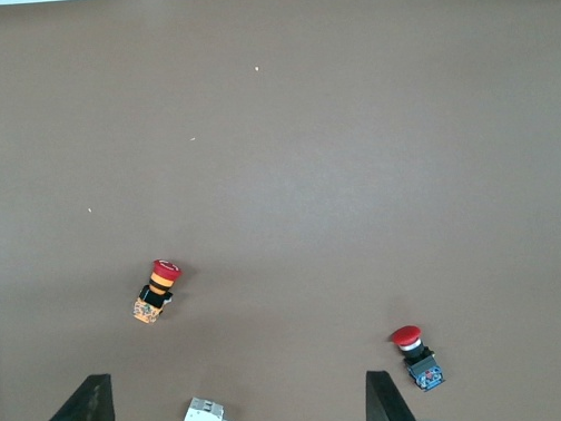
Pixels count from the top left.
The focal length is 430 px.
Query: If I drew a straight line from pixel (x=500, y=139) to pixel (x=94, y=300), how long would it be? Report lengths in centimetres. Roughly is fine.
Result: 59cm
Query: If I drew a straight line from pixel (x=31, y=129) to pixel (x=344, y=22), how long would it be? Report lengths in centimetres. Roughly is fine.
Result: 45cm
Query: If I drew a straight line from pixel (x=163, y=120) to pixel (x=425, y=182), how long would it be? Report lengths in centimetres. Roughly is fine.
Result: 36cm
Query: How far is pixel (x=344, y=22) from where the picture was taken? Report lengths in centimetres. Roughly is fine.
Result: 59cm
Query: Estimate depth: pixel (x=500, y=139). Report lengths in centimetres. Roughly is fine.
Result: 60cm
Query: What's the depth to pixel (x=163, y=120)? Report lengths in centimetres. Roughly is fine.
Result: 58cm
